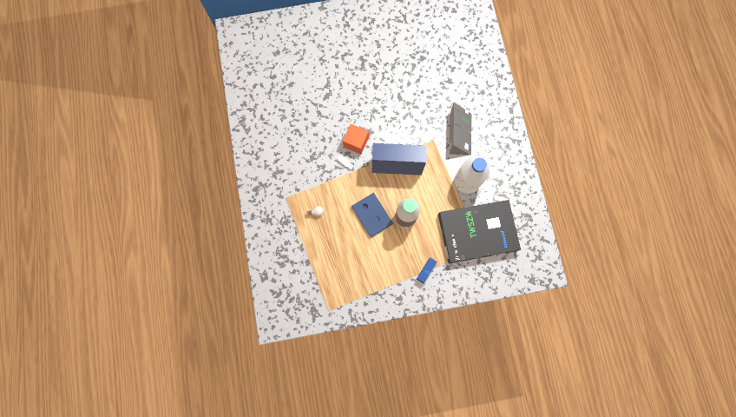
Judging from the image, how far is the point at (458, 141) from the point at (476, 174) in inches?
5.5 inches
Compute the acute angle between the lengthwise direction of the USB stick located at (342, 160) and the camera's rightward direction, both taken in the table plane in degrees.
39°
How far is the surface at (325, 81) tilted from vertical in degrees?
90°
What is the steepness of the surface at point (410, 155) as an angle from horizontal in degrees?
0°
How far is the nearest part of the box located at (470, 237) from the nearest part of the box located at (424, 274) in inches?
1.1 inches
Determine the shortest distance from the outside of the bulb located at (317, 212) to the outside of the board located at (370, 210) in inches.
2.7 inches
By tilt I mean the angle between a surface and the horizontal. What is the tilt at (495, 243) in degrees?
0°
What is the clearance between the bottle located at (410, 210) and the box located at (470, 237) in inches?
2.1 inches
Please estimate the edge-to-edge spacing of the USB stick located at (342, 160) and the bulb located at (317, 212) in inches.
4.6 inches
